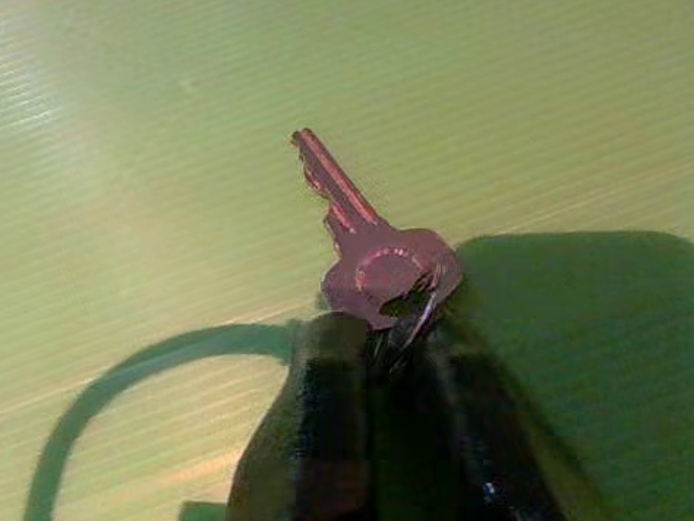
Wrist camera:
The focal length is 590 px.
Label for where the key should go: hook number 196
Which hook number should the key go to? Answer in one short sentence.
The key should go to hook number 196.
Between the reddish key at pixel [357, 230] and pixel [183, 207], how far is it? Give it in cm. Leave out the unit.
3.7
Which one is closer up, pixel [469, 271] or pixel [325, 448]?
pixel [325, 448]
Pixel [498, 398] or the reddish key at pixel [357, 230]: which one is farther away from the camera?
reddish key at pixel [357, 230]
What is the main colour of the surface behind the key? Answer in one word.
Green
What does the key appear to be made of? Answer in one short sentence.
The key appears to be made of metal.
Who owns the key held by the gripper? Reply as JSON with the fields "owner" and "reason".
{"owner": null, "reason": "The photo can't show who owns the key, so I can't tell."}
depth from camera for pixel [183, 207]
Give it in cm. Leave out the unit.
12.4
